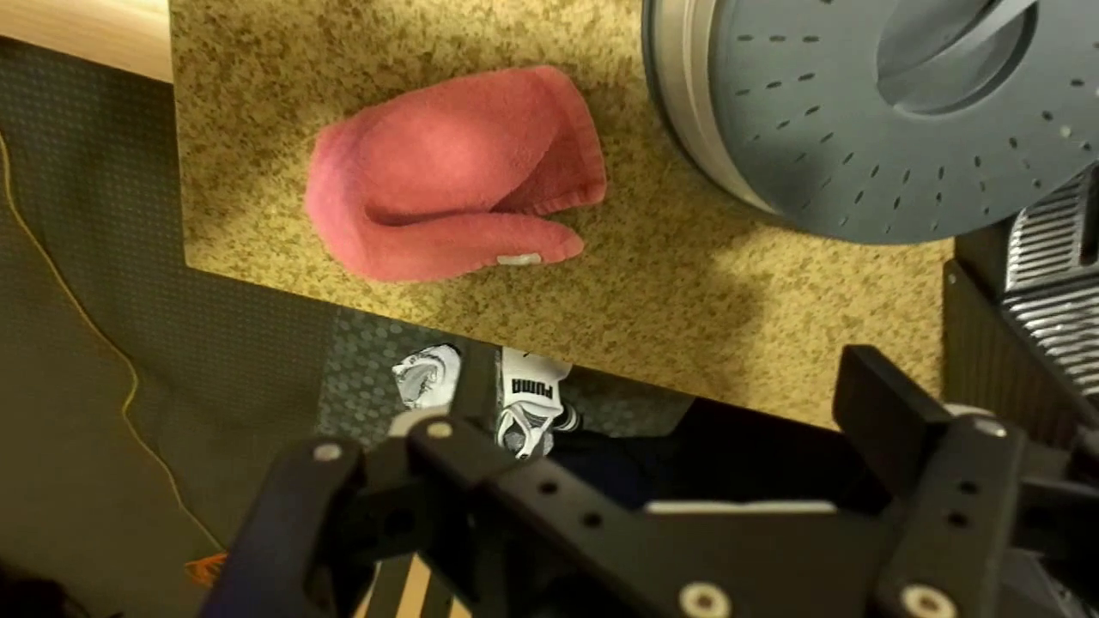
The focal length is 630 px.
### Teleop here, how wide is the pink cloth so I can set the jaws in m? Just the number.
0.11

### What's the biggest dimension of the pink cloth in m? Just the number.
0.18

### i need the depth for the pink cloth
[m] Just the number.
0.36

